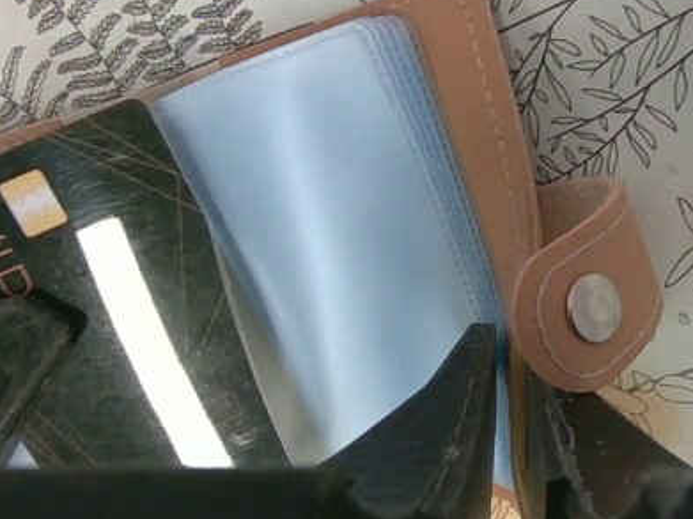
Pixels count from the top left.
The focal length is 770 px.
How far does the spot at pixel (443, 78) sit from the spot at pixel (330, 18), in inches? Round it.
1 inch

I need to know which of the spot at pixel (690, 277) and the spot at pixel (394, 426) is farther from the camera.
the spot at pixel (690, 277)

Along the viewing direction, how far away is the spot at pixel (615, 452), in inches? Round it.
3 inches

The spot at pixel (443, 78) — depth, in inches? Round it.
5 inches

